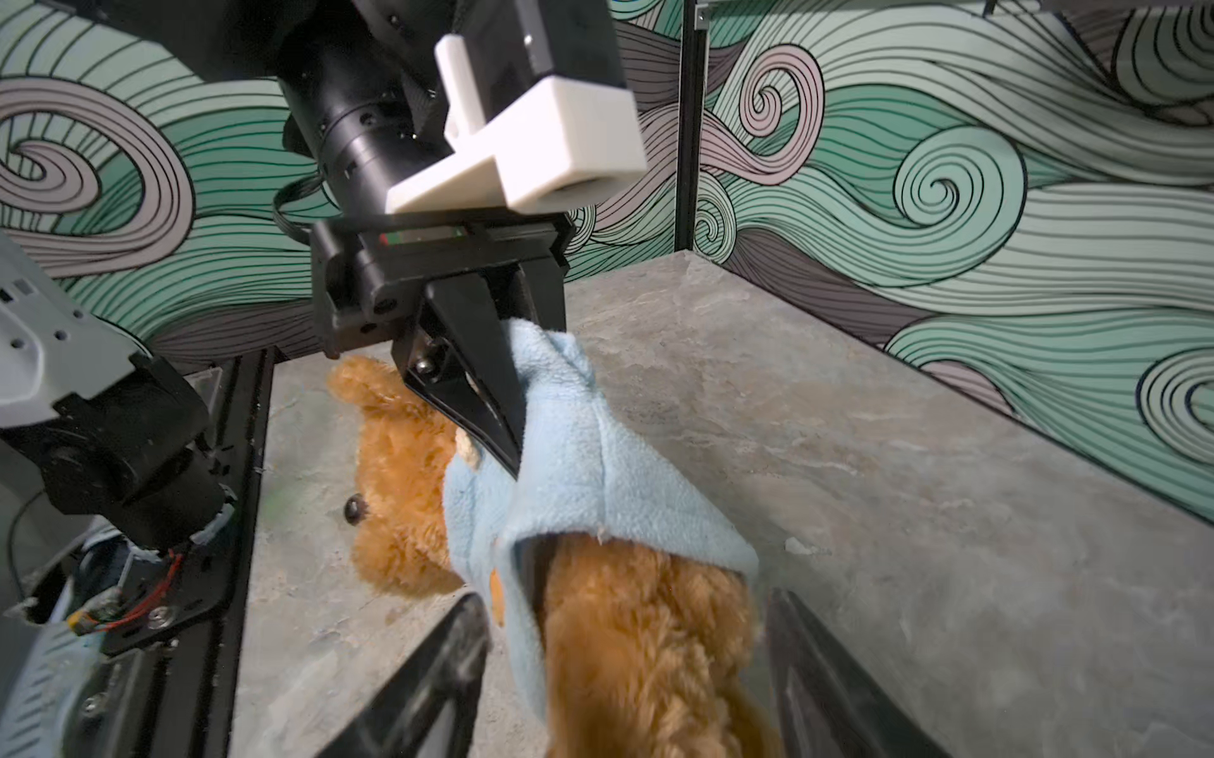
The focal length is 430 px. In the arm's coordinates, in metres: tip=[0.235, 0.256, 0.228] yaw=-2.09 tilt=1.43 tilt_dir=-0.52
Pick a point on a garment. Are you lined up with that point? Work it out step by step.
Garment: pixel (592, 485)
Spot straight below the gripper: (619, 664)
Gap right in the picture ≈ -0.008 m
Gap up in the picture ≈ 0.037 m
Picture right, in the arm's axes = (cos(yaw), sin(yaw)) = (cos(-2.09), sin(-2.09)) = (-0.496, -0.868)
Picture up, in the arm's axes = (-sin(yaw), cos(yaw)) = (0.868, -0.496)
Move = gap right · picture right + gap up · picture up = -0.008 · (-0.496, -0.868) + 0.037 · (0.868, -0.496) = (0.036, -0.011) m
Target = tip + move = (0.235, 0.256) + (0.036, -0.011) = (0.271, 0.245) m
Distance to move = √(0.036² + (-0.011)²) = 0.038 m
Lined up (within 0.02 m)? 0.038 ≥ 0.02, so no
